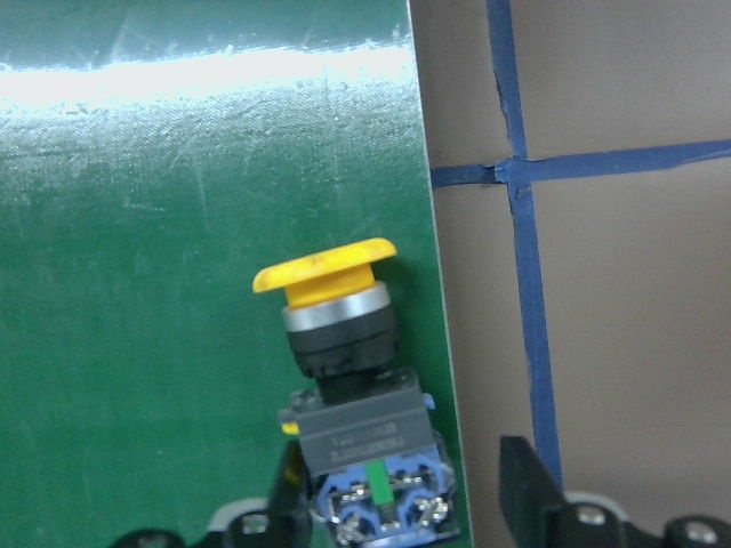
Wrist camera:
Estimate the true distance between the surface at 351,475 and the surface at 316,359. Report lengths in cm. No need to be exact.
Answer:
Approximately 3 centimetres.
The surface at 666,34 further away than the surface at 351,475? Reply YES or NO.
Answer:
YES
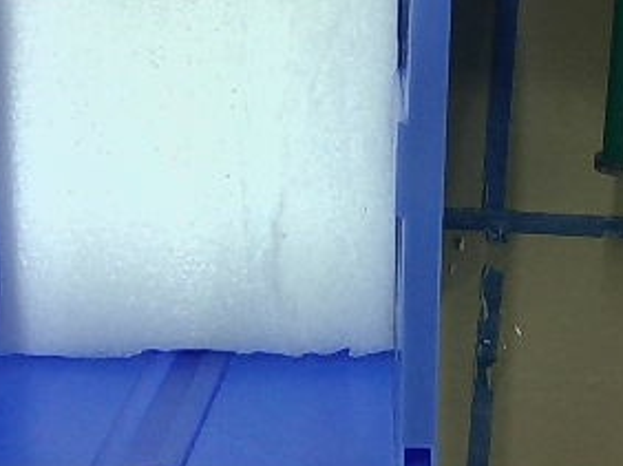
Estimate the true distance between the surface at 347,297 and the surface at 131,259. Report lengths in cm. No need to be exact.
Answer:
Approximately 9 centimetres.
